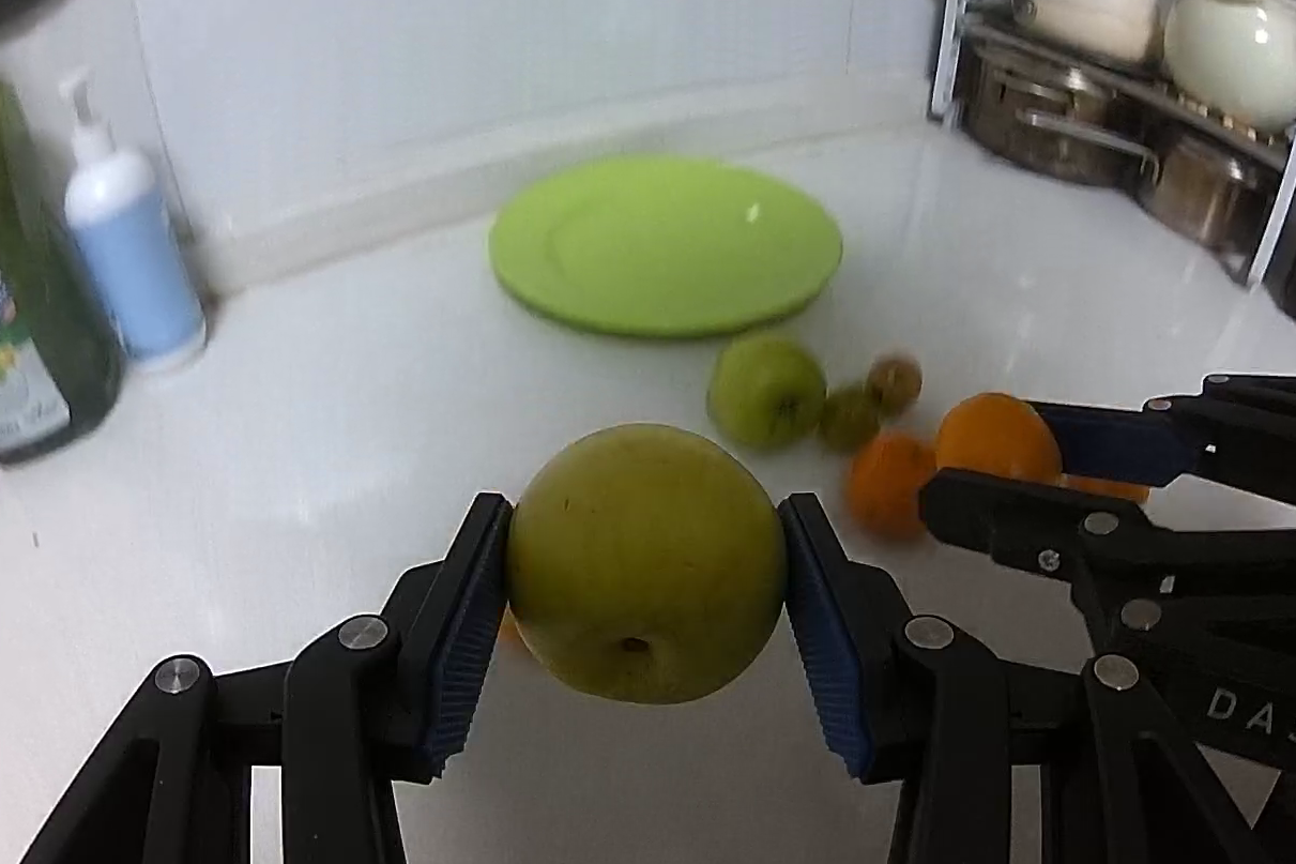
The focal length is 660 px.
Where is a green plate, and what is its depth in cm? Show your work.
Location: (630, 244)
Edge pixels: (490, 247), (841, 247)
Size in pixels = 841 − 490 = 351 px
Actual size ≈ 21.6 cm
Distance from the camera = focal length × actual size ÷ size in pixels = 660 × 21.6 ÷ 351 = 40.6 cm
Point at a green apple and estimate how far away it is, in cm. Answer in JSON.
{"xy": [649, 562], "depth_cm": 9.3}
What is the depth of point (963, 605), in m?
0.216
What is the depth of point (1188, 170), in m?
0.447
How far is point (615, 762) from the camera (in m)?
0.177
